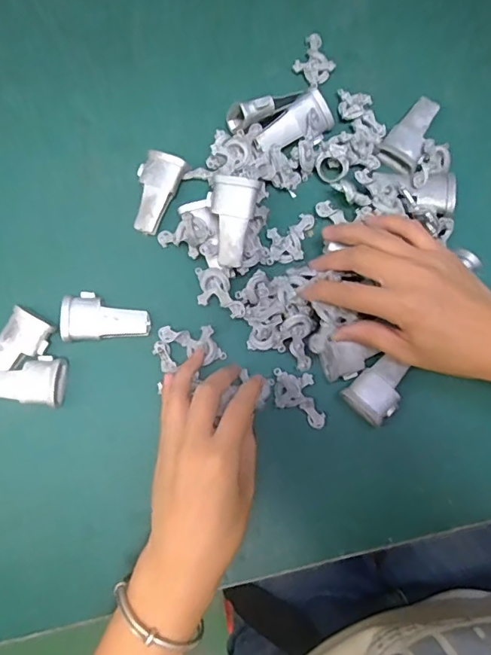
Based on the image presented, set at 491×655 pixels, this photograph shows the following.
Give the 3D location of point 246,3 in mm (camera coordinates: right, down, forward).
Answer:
(1, -289, 437)

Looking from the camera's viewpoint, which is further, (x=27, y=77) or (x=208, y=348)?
(x=27, y=77)

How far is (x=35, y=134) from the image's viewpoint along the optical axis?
414 millimetres

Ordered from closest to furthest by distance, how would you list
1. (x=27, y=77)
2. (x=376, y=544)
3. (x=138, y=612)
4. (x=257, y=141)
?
(x=138, y=612)
(x=376, y=544)
(x=257, y=141)
(x=27, y=77)

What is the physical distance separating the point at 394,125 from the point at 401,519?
305mm

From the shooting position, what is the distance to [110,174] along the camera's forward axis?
1.331ft

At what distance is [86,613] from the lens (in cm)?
34.6

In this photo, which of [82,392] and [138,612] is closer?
[138,612]

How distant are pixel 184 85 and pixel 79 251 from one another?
16.6 centimetres

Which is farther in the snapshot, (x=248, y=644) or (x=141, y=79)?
(x=248, y=644)

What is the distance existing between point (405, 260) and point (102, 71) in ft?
1.016

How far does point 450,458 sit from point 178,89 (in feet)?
1.197

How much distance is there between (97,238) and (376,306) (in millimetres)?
234

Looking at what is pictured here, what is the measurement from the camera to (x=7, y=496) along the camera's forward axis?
366 mm

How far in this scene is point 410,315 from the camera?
0.296 m

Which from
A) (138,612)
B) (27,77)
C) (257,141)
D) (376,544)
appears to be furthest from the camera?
(27,77)

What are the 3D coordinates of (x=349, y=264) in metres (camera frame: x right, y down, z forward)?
(0.069, -0.042, 0.327)

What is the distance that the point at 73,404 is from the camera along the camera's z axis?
1.217ft

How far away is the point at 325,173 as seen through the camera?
1.290ft

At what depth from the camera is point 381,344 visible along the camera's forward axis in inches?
12.99

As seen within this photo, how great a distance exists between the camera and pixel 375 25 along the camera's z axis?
1.406 feet

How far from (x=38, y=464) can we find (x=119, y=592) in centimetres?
11.7

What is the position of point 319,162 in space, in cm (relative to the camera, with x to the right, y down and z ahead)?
(5.8, -12.9, 38.4)
